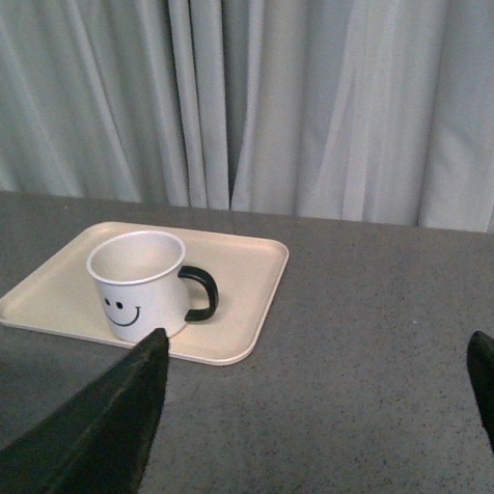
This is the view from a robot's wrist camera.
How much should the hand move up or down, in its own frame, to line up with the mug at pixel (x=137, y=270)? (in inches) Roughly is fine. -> It's 7 inches down.
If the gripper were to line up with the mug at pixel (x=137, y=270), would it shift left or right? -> left
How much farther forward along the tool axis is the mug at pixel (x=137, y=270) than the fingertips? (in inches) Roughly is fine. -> 12 inches along the approach axis.
